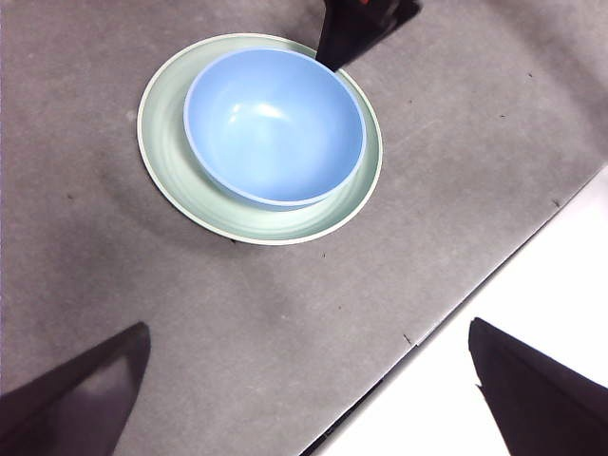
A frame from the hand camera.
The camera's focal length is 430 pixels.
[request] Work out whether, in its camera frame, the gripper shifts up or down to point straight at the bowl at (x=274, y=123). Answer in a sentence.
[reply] In image space, the end effector points at the bowl at (x=274, y=123) after moving up.
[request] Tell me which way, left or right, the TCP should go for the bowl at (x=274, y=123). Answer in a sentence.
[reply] The bowl at (x=274, y=123) is positioned to the gripper's left.
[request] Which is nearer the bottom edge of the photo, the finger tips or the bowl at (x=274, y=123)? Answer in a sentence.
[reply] The finger tips are nearer the bottom of the photo than the bowl at (x=274, y=123).
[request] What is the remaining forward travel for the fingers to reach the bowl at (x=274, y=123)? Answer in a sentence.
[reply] To be level with the bowl at (x=274, y=123), the gripper must still advance 28.5 centimeters.
